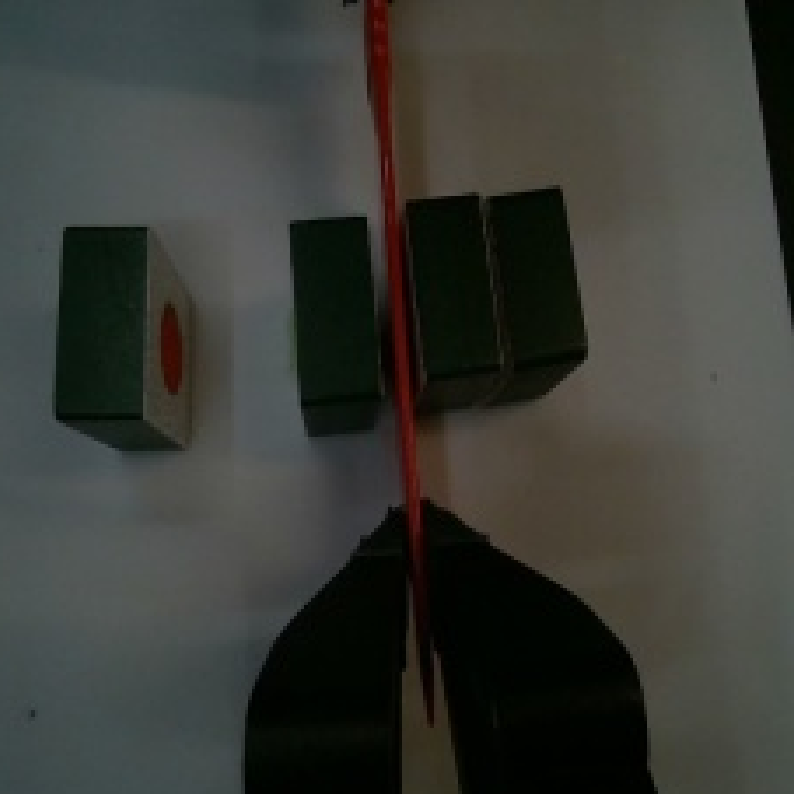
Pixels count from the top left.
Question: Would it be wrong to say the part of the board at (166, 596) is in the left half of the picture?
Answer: no

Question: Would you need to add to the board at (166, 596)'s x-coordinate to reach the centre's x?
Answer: yes

